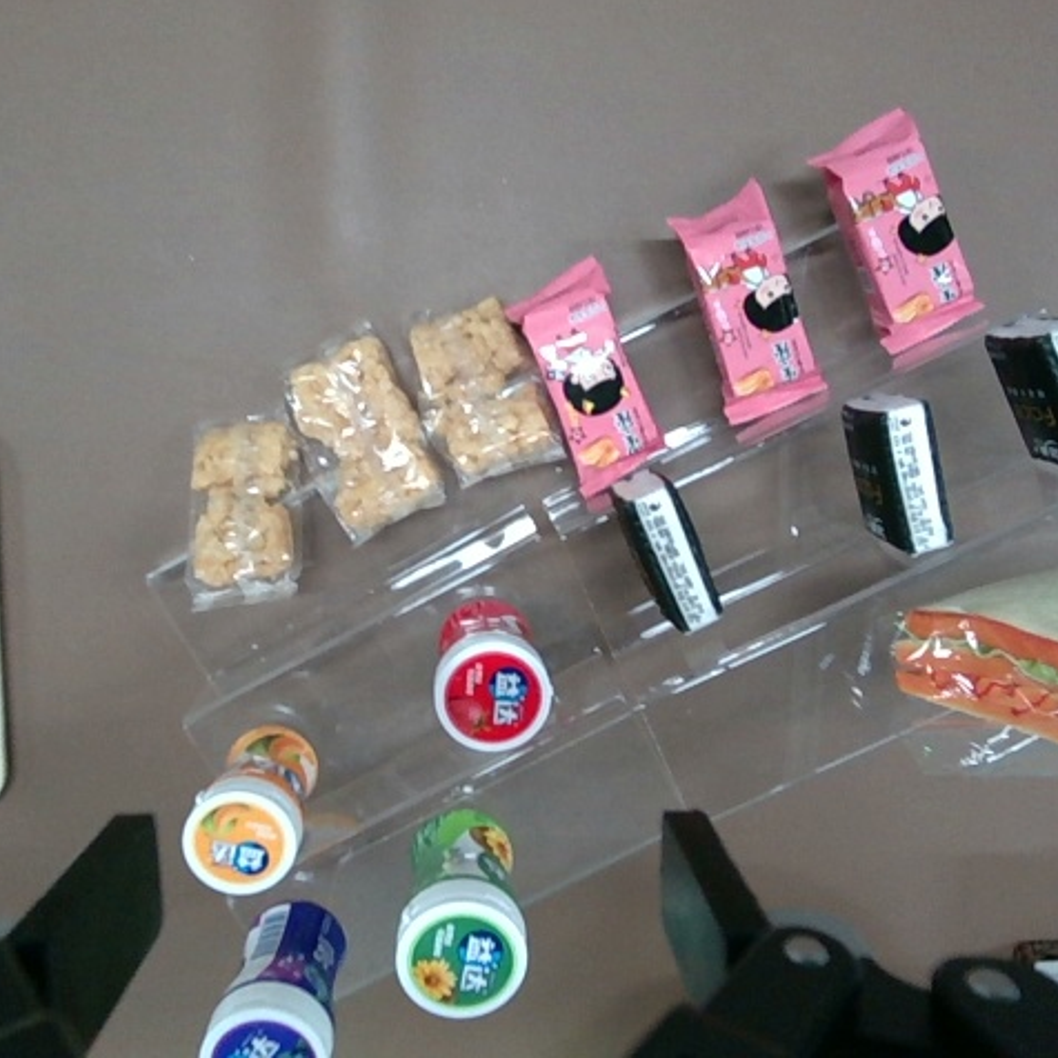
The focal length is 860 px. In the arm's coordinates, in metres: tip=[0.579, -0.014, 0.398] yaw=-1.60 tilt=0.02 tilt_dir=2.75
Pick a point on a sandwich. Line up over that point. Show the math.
Sandwich: pixel (1056, 656)
Going straight down, the gripper lands at: (465, 515)
Offset right in the image ≈ 0.243 m
Offset up in the image ≈ -0.034 m
Image right, in the arm's axes = (cos(yaw), sin(yaw)) = (cos(-1.60), sin(-1.60)) = (-0.029, -1.000)
Image up, in the arm's axes = (-sin(yaw), cos(yaw)) = (1.000, -0.029)
Move = offset right × image right + offset up × image up = 0.243 × (-0.029, -1.000) + (-0.034) × (1.000, -0.029) = (-0.041, -0.242) m
New position = tip + move = (0.579, -0.014) + (-0.041, -0.242) = (0.538, -0.256) m
Distance to move = √((-0.041)² + (-0.242)²) = 0.245 m
Lined up before the move (within 0.02 m)? 0.245 ≥ 0.02, so no
